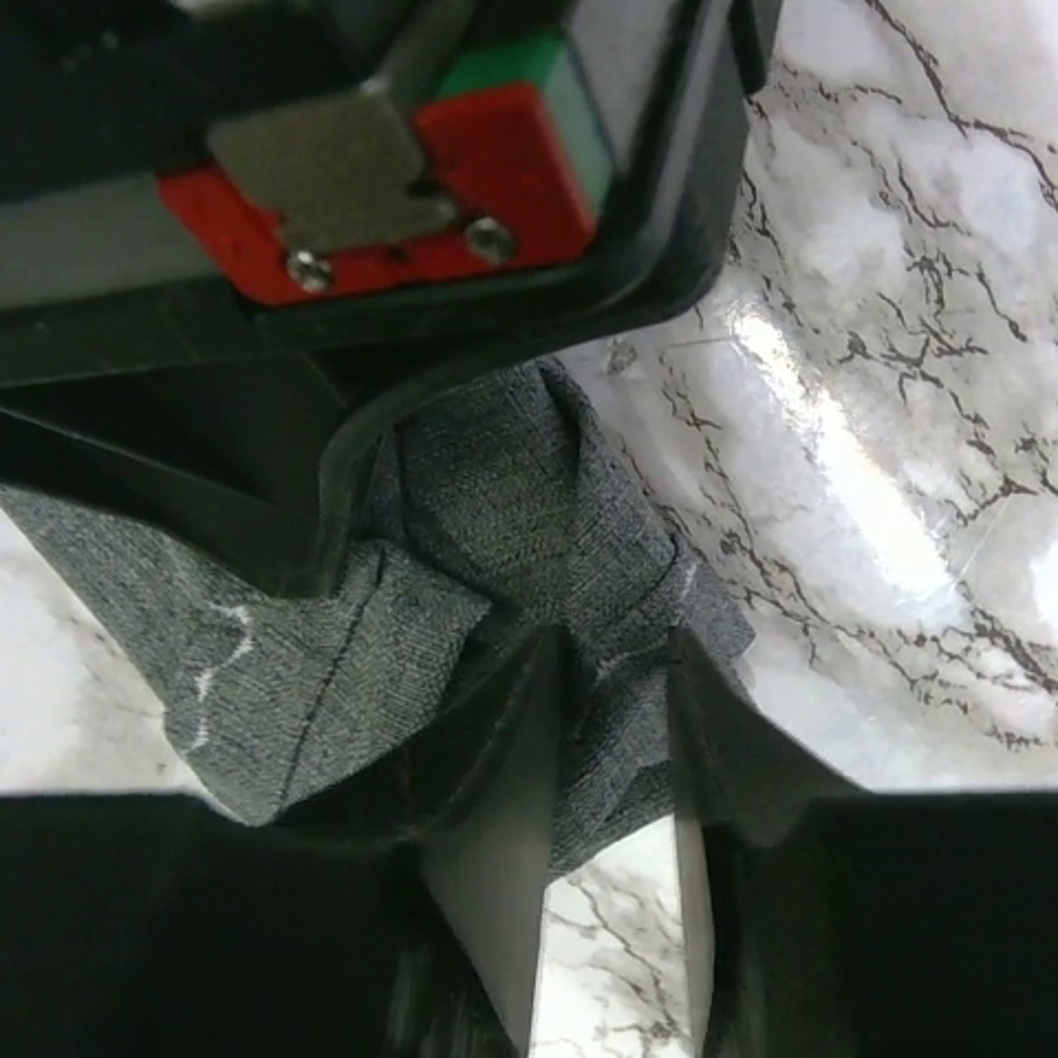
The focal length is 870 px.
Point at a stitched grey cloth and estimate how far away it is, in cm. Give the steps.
Position in the image: (505, 527)
Edge pixels: (183, 754), (611, 448)
Size in pixels = √((611 − 183)² + (754 − 448)²) = 526 px
Actual size ≈ 9.4 cm
Depth = focal length × actual size / size in pixels = 870 × 9.4 / 526 = 15.5 cm
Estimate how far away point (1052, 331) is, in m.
0.158
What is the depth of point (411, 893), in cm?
5.4
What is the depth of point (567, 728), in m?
0.148
